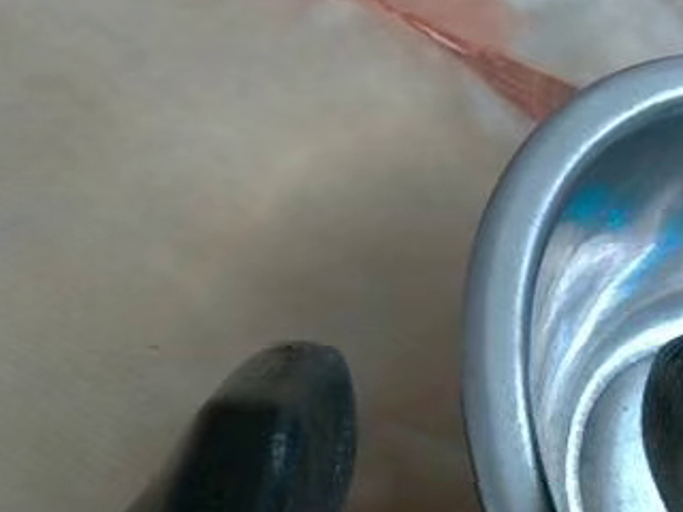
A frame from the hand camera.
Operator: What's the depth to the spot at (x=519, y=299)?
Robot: about 9.6 cm
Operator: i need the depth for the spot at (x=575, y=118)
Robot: about 11.8 cm
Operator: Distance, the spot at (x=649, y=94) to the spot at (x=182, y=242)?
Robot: about 7.8 cm
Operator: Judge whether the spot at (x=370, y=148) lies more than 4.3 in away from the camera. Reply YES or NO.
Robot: YES
